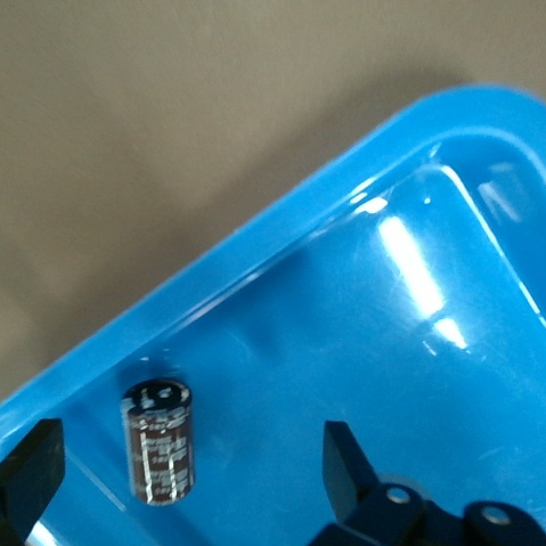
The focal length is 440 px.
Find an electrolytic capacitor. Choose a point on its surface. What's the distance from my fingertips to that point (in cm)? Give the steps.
Where the fingertips would meet: at (193, 445), depth ≈ 16.4 cm
Electrolytic capacitor: at (157, 442), depth ≈ 18.1 cm
Forward = object depth - fingertip depth = 18.1 - 16.4 = 1.7 cm
Right of the fingertips ≈ -1.6 cm
Down from the fingertips ≈ 0.5 cm
Straight-line distance = √(forward² + right² + down²) = √(1.7² + (-1.6)² + 0.5²) = 2.4 cm
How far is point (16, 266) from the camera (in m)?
0.195
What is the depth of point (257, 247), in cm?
14.7
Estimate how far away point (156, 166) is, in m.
0.176
